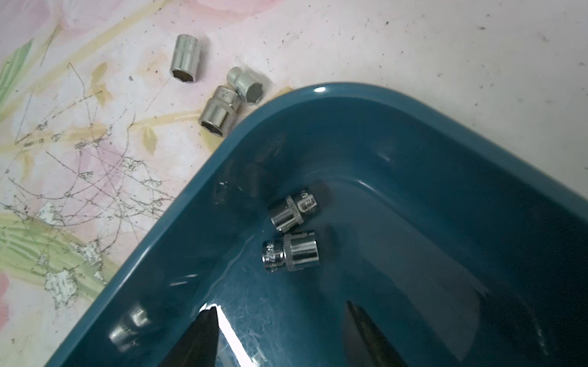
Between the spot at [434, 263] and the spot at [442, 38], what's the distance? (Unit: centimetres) 12.2 centimetres
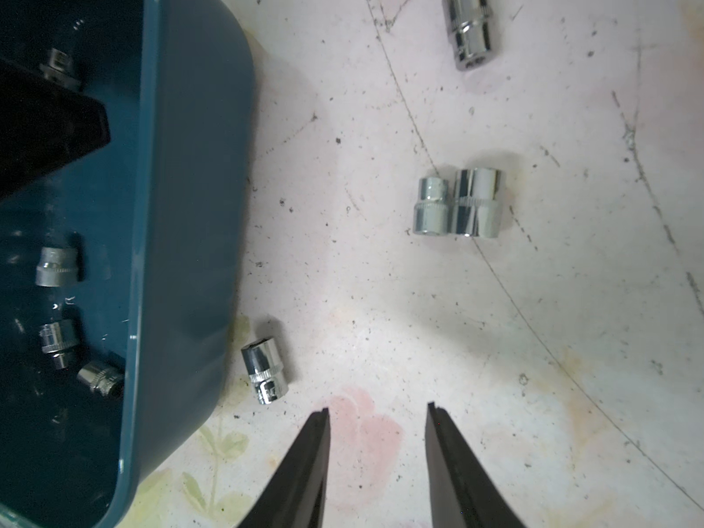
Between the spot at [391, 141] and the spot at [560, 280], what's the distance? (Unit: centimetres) 9.5 centimetres
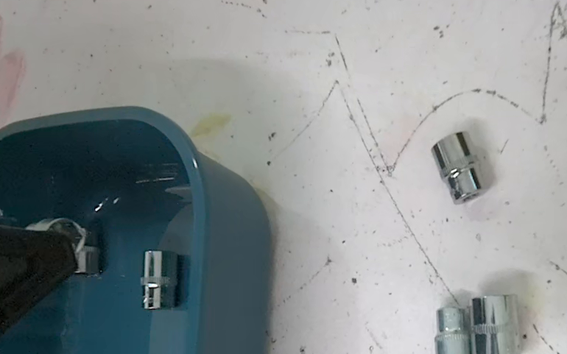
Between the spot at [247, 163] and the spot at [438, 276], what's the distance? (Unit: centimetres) 12.3 centimetres
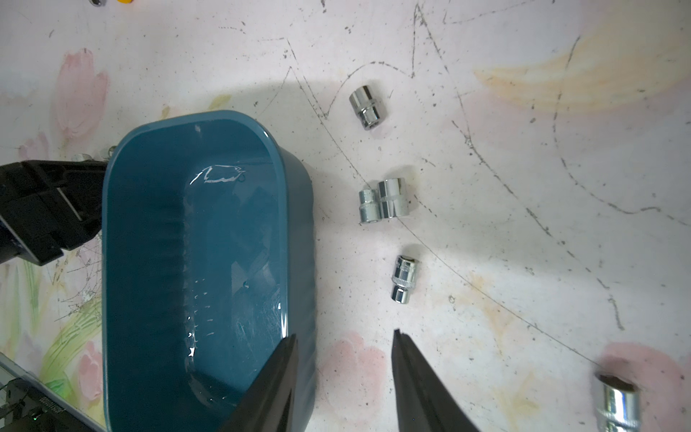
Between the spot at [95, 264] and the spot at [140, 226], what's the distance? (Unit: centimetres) 16.0 centimetres
